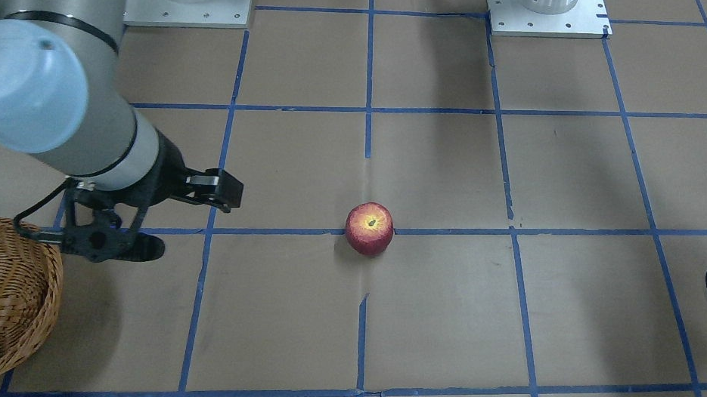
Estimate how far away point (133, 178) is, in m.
0.45
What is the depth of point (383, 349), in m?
0.76
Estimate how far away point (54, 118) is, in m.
0.34
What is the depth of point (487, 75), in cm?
102.8
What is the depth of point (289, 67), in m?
1.01
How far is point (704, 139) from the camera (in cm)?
97.8
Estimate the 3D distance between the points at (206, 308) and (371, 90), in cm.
46.7
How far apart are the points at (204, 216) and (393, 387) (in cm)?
40.2
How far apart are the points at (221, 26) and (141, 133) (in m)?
0.68
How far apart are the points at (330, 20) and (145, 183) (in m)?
0.69
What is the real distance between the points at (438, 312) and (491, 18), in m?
0.61
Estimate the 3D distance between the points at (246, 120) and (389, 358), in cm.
48.2
